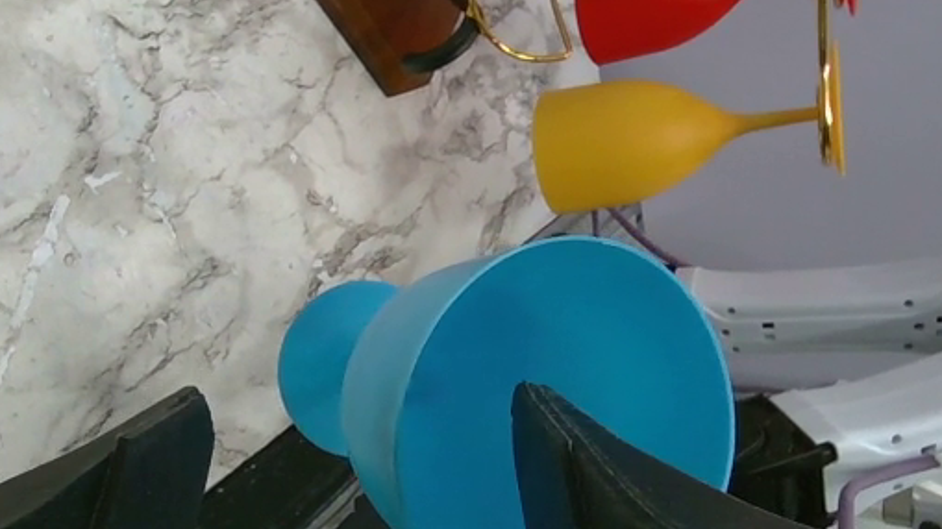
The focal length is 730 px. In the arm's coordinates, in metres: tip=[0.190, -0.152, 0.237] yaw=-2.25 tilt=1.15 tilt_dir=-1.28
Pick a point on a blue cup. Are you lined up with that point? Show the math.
Blue cup: at (398, 378)
Going straight down, the gripper lands at: (360, 399)
Error right in the image ~ 0.003 m
Error up in the image ~ 0.004 m
Image right, in the arm's axes = (cos(yaw), sin(yaw)) = (cos(-2.25), sin(-2.25)) = (-0.628, -0.778)
Image up, in the arm's axes = (-sin(yaw), cos(yaw)) = (0.778, -0.628)
Move = error right * image right + error up * image up = 0.003 * (-0.628, -0.778) + 0.004 * (0.778, -0.628) = (0.001, -0.005) m
Goal = tip + move = (0.190, -0.152) + (0.001, -0.005) = (0.191, -0.157) m
Distance to move = sqrt(0.001**2 + (-0.005)**2) = 0.005 m
Lined up (within 0.02 m)? 0.005 < 0.02, so yes
